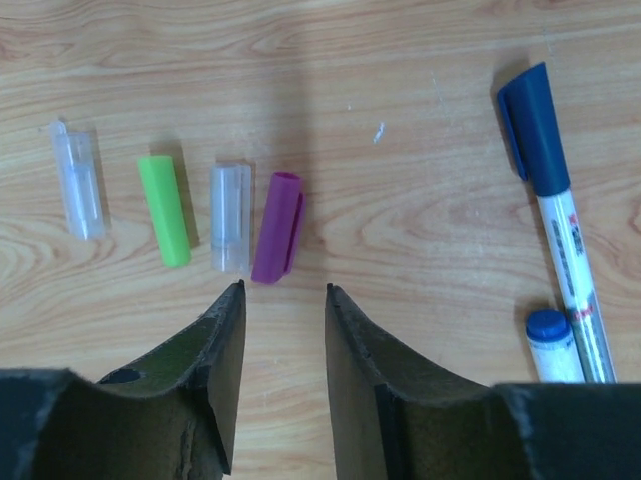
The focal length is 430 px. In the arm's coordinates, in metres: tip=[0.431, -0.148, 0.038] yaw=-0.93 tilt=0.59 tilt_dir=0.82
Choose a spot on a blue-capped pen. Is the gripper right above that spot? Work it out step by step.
Blue-capped pen: at (525, 102)
Where the gripper would land: (292, 272)
Error right in the image ≈ 0.072 m
Error up in the image ≈ 0.065 m
Image right, in the arm's axes = (cos(yaw), sin(yaw)) = (cos(-0.93), sin(-0.93)) = (0.598, -0.802)
Image up, in the arm's axes = (-sin(yaw), cos(yaw)) = (0.802, 0.598)
Move = error right * image right + error up * image up = 0.072 * (0.598, -0.802) + 0.065 * (0.802, 0.598) = (0.095, -0.019) m
New position = tip + move = (0.431, -0.148) + (0.095, -0.019) = (0.526, -0.167) m
Distance to move = sqrt(0.095^2 + (-0.019)^2) = 0.097 m
Lined up (within 0.02 m)? 0.097 >= 0.02, so no
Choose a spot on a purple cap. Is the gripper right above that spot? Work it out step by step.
Purple cap: at (286, 199)
Where the gripper would land: (292, 272)
Error right in the image ≈ -0.002 m
Error up in the image ≈ 0.031 m
Image right, in the arm's axes = (cos(yaw), sin(yaw)) = (cos(-0.93), sin(-0.93)) = (0.598, -0.802)
Image up, in the arm's axes = (-sin(yaw), cos(yaw)) = (0.802, 0.598)
Move = error right * image right + error up * image up = -0.002 * (0.598, -0.802) + 0.031 * (0.802, 0.598) = (0.024, 0.020) m
New position = tip + move = (0.431, -0.148) + (0.024, 0.020) = (0.455, -0.128) m
Distance to move = sqrt(0.024^2 + 0.020^2) = 0.031 m
Lined up (within 0.02 m)? 0.031 >= 0.02, so no
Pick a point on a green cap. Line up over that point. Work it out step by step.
Green cap: at (156, 170)
Where the gripper would land: (292, 272)
Error right in the image ≈ -0.047 m
Error up in the image ≈ 0.041 m
Image right, in the arm's axes = (cos(yaw), sin(yaw)) = (cos(-0.93), sin(-0.93)) = (0.598, -0.802)
Image up, in the arm's axes = (-sin(yaw), cos(yaw)) = (0.802, 0.598)
Move = error right * image right + error up * image up = -0.047 * (0.598, -0.802) + 0.041 * (0.802, 0.598) = (0.005, 0.062) m
New position = tip + move = (0.431, -0.148) + (0.005, 0.062) = (0.436, -0.086) m
Distance to move = sqrt(0.005^2 + 0.062^2) = 0.062 m
Lined up before the move (within 0.02 m)? 0.062 >= 0.02, so no
